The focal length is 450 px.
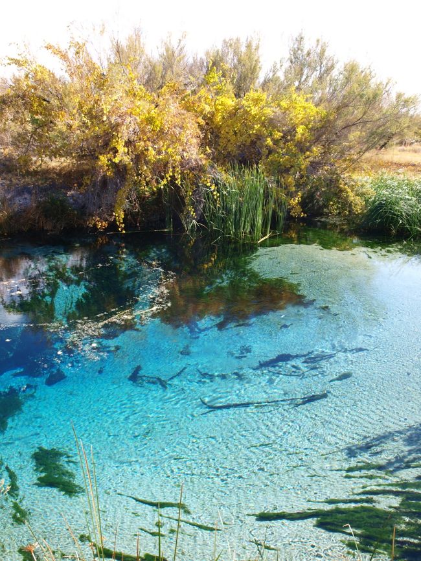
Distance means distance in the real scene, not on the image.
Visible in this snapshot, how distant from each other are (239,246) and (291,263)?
1.24 m

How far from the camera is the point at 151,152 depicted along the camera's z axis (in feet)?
22.2

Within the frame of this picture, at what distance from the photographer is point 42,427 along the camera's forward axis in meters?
3.05

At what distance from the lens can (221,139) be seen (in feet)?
26.5

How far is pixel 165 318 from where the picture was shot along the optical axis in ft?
15.9

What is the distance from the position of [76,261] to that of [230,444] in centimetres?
468

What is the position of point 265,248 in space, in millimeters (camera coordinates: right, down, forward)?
(894, -517, 7332)

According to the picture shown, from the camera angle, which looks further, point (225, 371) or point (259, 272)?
point (259, 272)

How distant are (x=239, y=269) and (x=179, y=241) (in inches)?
73.1

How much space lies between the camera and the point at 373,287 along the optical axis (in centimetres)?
552

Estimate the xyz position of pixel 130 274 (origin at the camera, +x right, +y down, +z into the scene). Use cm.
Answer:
(-109, -8, 621)

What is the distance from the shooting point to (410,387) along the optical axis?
3.42 metres

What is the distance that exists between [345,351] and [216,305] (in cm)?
167

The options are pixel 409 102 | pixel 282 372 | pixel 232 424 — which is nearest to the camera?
pixel 232 424

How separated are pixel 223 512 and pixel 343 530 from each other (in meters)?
0.59

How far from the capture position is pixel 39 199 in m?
7.94

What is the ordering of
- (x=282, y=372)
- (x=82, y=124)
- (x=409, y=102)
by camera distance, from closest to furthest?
(x=282, y=372) → (x=82, y=124) → (x=409, y=102)

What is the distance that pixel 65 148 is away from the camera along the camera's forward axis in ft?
22.0

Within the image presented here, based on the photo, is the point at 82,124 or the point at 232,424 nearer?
the point at 232,424

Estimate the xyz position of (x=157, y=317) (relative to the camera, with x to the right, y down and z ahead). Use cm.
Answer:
(-57, 39, 487)

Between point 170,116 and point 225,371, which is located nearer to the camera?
point 225,371

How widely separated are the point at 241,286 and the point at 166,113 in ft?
10.1

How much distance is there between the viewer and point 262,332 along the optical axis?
4.50m
